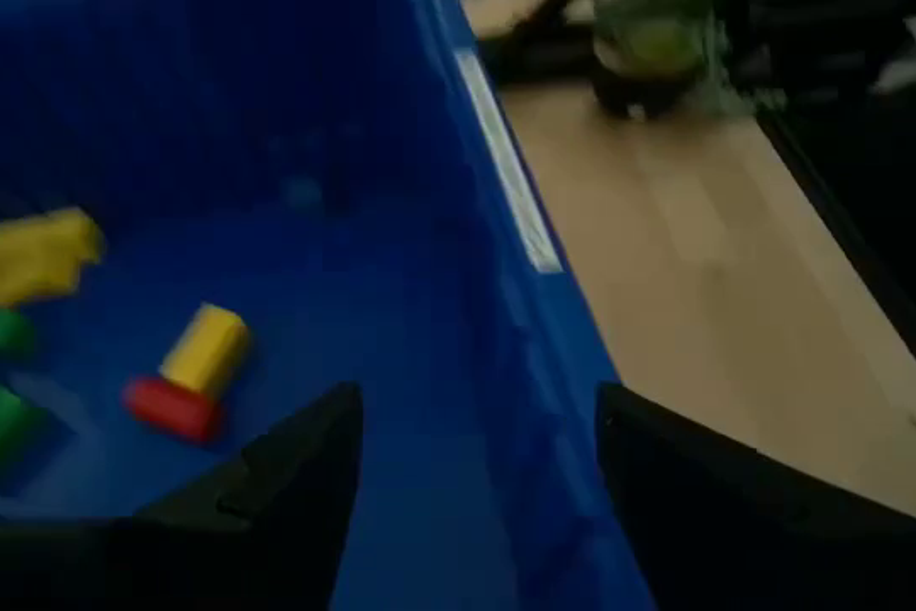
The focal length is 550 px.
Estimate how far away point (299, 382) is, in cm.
40.5
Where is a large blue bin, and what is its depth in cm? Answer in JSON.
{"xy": [270, 136], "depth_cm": 41.5}
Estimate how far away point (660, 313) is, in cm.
41.0
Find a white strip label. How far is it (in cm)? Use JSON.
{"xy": [504, 153], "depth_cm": 21.6}
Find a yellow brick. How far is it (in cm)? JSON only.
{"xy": [202, 358], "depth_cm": 39.0}
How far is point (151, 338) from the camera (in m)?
0.434
